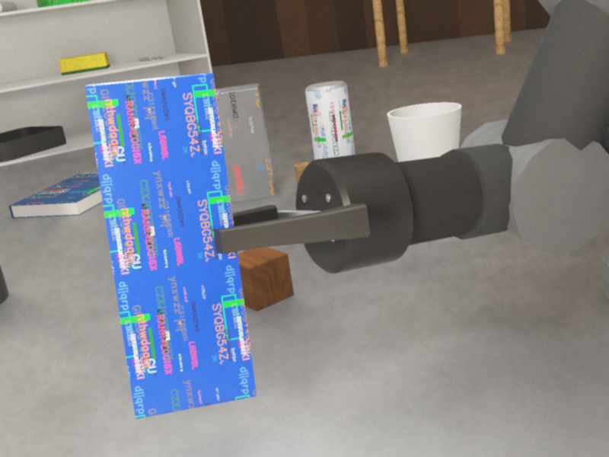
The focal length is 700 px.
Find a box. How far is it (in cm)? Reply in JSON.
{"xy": [171, 242], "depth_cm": 38.1}
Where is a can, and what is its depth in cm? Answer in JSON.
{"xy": [330, 119], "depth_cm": 108.5}
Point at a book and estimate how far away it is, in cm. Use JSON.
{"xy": [62, 198], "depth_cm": 105.8}
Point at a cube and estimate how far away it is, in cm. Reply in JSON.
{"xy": [265, 277], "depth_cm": 61.7}
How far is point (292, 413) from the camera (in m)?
0.459
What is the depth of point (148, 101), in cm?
37.4
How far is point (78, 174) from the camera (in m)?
1.212
